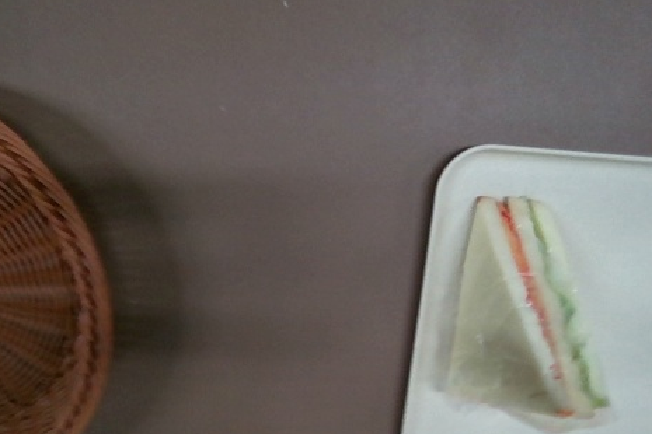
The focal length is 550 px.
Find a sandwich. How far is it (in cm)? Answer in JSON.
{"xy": [529, 308], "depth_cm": 34.4}
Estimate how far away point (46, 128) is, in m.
0.369
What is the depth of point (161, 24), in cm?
35.1
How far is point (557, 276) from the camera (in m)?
0.356
